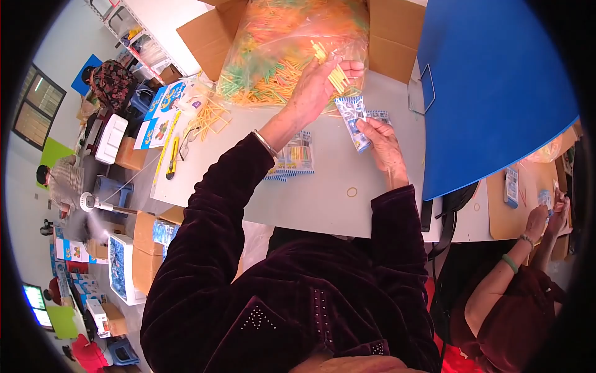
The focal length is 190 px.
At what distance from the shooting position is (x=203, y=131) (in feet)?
1.69

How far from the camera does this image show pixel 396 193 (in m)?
0.32

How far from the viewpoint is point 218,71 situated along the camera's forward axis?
47.0 centimetres

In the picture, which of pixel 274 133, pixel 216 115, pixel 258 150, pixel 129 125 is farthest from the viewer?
pixel 129 125

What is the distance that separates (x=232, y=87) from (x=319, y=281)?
503 mm

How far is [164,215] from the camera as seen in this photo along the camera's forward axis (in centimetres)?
64.4

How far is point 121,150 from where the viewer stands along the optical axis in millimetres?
1206

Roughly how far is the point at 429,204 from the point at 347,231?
0.642 feet

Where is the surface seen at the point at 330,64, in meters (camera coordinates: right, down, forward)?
(0.050, -0.182, 0.242)

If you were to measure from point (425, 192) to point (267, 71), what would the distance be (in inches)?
19.97

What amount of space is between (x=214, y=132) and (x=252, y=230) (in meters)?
0.72

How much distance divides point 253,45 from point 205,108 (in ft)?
0.83

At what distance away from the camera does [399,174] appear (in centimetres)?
31.2

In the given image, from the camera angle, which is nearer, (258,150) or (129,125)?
(258,150)

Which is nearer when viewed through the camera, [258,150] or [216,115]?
[258,150]

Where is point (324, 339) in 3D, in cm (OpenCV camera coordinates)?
(2.8, 16.0, 14.9)

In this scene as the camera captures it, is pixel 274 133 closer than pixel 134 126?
Yes

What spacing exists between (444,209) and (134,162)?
225.5 centimetres

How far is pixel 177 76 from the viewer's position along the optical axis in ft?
5.11

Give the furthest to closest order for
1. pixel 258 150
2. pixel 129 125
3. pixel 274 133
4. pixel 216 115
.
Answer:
pixel 129 125 > pixel 216 115 > pixel 258 150 > pixel 274 133

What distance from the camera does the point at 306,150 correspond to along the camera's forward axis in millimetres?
431

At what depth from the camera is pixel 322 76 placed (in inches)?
9.65

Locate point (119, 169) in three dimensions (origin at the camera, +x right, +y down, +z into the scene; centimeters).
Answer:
(-228.0, -20.2, 164.0)
